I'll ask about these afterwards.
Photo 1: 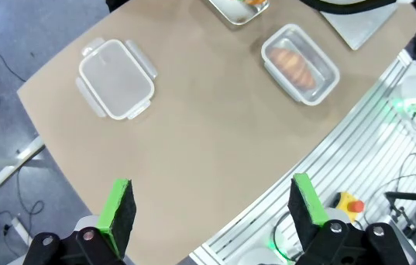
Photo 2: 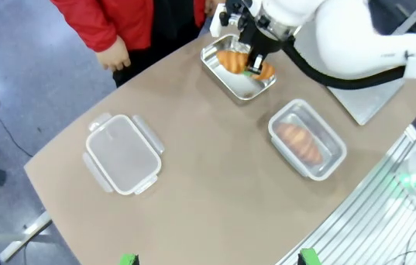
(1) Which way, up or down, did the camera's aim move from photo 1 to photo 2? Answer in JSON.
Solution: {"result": "up"}
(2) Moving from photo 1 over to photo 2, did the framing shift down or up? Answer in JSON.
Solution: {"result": "up"}
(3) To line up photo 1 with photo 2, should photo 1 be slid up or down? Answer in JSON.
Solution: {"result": "down"}
